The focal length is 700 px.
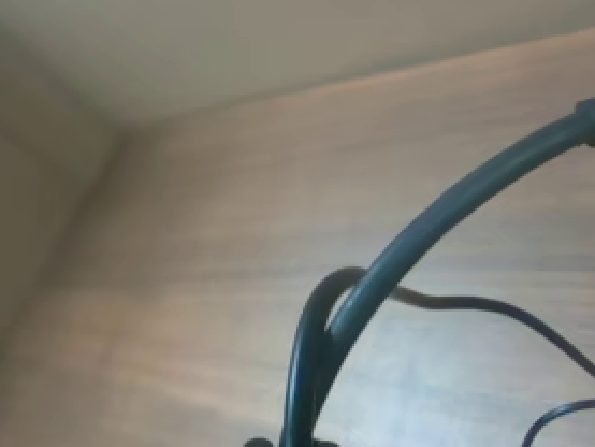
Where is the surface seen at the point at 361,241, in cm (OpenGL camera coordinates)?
(5.7, -1.6, -61.4)

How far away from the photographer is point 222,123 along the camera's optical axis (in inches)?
35.46

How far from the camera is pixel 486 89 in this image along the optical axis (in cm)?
61.9

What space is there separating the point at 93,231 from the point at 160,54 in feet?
0.875

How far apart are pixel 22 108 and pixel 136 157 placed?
17.4 centimetres

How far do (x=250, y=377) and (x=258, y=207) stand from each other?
20.2 centimetres

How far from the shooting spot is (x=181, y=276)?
2.513 ft

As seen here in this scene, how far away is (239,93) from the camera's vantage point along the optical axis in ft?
2.922

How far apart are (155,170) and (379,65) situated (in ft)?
1.187

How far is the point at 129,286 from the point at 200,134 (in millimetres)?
227

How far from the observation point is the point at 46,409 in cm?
79.4

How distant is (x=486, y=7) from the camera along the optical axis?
0.623m

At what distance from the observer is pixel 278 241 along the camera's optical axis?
2.262ft

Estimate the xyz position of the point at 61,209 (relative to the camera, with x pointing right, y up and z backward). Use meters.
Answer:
(-0.346, 0.020, -1.017)

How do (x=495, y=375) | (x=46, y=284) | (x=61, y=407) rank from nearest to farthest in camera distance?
(x=495, y=375), (x=61, y=407), (x=46, y=284)

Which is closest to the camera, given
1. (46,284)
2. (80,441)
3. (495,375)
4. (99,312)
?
(495,375)

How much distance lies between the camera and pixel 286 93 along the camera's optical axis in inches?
32.96

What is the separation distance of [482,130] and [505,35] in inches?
4.33

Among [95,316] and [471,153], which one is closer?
[471,153]

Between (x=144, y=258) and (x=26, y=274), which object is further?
(x=26, y=274)

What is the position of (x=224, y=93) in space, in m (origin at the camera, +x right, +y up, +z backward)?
(-0.095, 0.169, -0.904)

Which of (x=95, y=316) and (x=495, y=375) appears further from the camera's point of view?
(x=95, y=316)

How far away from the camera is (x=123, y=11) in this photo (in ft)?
2.719
